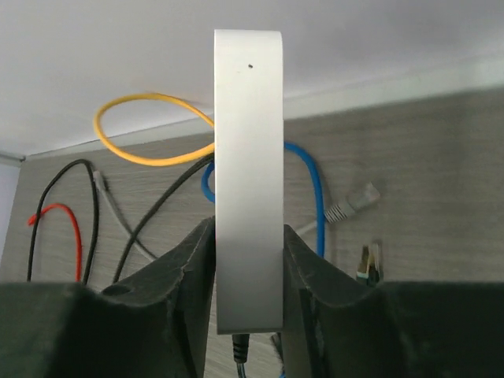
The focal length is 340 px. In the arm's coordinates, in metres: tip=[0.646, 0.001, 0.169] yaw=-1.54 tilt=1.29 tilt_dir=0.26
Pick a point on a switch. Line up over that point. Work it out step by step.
Switch: at (248, 157)
Spot straight below the gripper: (363, 260)
Gap right in the picture: about 0.027 m (as if seen from straight overhead; perspective puts the point's pixel left of the landing spot)
Gap up in the picture: about 0.016 m
Picture right, in the arm's axes = (cos(yaw), sin(yaw)) = (cos(-1.54), sin(-1.54)) = (0.031, -1.000)
Picture up, in the arm's axes = (-sin(yaw), cos(yaw)) = (1.000, 0.031)
Move = gap right * picture right + gap up * picture up = 0.027 * (0.031, -1.000) + 0.016 * (1.000, 0.031) = (0.017, -0.027) m
Goal = tip + move = (0.646, 0.001) + (0.017, -0.027) = (0.663, -0.026) m
Distance to move = sqrt(0.017^2 + (-0.027)^2) = 0.032 m
Lined up before moving (within 0.02 m)? 0.032 >= 0.02, so no
